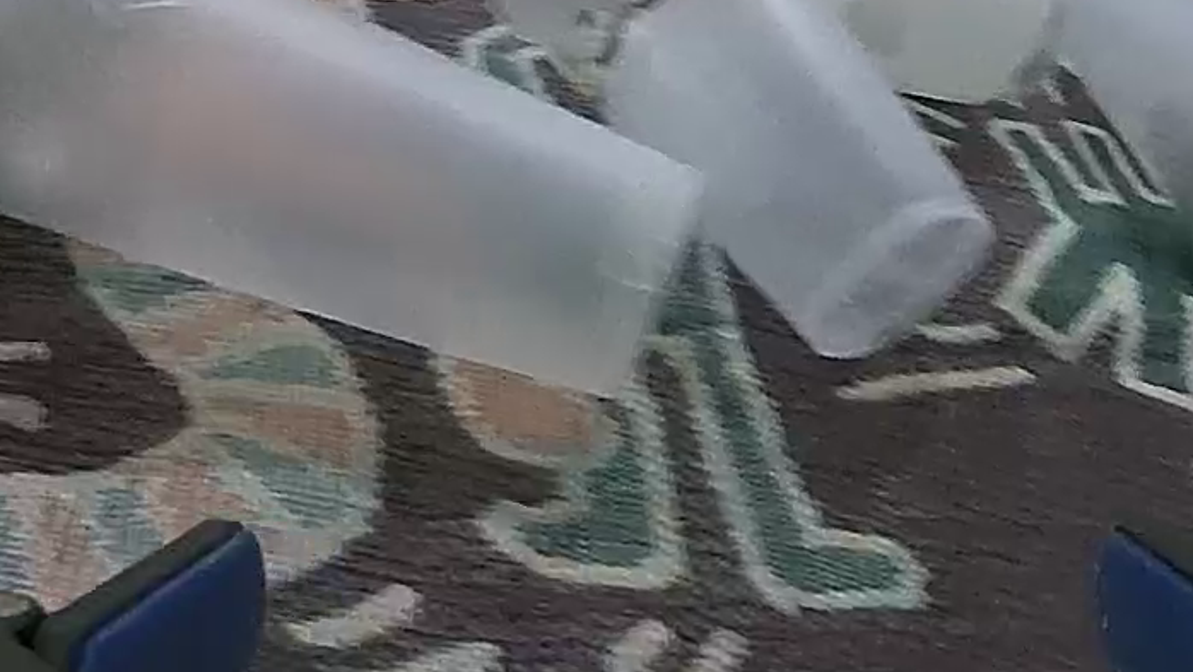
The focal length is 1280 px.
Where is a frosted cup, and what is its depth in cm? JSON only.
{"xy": [76, 69], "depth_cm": 24.2}
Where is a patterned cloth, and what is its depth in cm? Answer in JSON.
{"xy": [768, 609], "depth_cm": 24.9}
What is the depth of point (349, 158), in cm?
25.8
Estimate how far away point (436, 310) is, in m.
0.273
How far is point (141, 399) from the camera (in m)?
0.251
